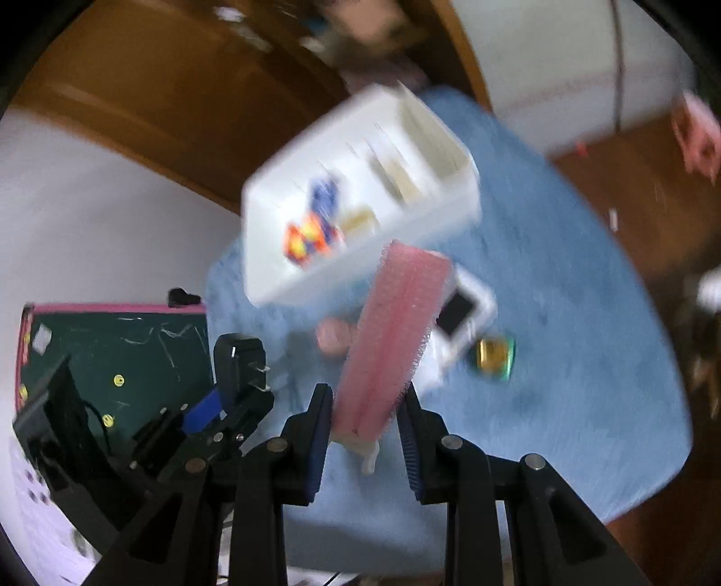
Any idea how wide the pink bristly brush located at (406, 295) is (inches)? 1.0 inches
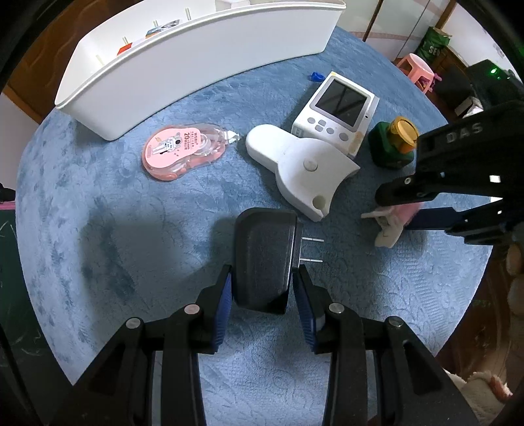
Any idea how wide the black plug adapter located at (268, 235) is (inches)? 1.4 inches
